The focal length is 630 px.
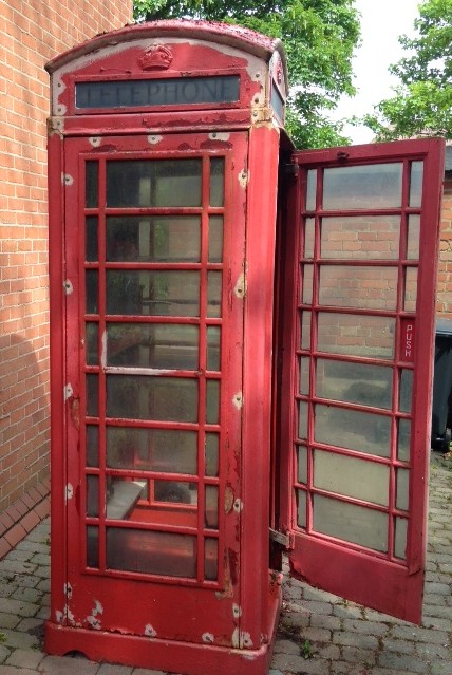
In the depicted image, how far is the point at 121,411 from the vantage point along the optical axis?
313cm

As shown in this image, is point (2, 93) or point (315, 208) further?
point (2, 93)

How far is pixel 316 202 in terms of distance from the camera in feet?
11.1

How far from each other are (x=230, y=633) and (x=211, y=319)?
156 centimetres

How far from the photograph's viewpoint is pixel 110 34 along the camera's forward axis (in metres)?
2.89

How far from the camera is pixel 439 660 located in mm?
3365

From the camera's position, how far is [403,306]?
317cm

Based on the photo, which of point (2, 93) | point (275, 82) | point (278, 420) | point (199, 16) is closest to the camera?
point (275, 82)

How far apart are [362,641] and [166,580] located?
1239 millimetres

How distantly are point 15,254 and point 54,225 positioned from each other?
6.51 feet

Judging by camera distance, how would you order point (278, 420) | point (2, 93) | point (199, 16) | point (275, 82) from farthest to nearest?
point (199, 16) > point (2, 93) > point (278, 420) > point (275, 82)

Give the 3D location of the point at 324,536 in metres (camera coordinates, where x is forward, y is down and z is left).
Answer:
(3.51, 1.11, -0.55)

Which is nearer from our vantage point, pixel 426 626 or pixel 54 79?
pixel 54 79

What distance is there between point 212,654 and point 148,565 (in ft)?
1.75

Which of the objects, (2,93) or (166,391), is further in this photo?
(2,93)

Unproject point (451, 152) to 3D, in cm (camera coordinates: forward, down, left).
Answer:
(750, -221, -269)

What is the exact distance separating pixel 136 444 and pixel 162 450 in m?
0.13

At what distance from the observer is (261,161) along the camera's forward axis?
2820mm

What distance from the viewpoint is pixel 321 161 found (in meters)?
3.31

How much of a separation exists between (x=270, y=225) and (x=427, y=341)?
0.96 m

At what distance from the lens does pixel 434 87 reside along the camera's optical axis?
20609 mm

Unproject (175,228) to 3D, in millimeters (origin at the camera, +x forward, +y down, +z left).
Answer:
(2990, -518, 239)

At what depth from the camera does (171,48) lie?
2861 mm
